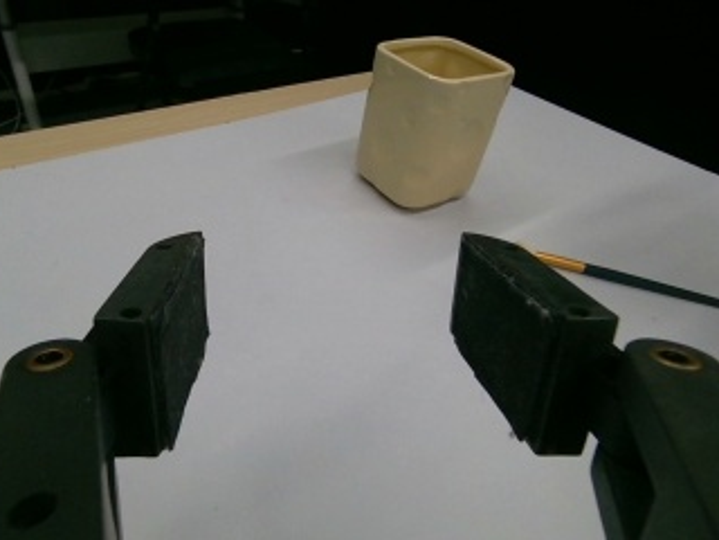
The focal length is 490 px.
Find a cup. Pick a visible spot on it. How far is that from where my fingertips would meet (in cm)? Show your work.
Where the fingertips would meet: pixel (342, 279), depth ≈ 11.2 cm
Cup: pixel (434, 118), depth ≈ 33.9 cm
Ahead = object depth − fingertip depth = 33.9 − 11.2 = 22.7 cm
Right of the fingertips ≈ 8.5 cm
Down from the fingertips ≈ -10.8 cm
Distance = √(ahead² + right² + down²) = √(22.7² + 8.5² + (-10.8)²) = 26.5 cm
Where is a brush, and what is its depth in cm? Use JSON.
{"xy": [639, 280], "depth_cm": 34.9}
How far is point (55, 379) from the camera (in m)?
0.07
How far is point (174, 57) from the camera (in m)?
1.19
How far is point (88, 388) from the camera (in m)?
0.07
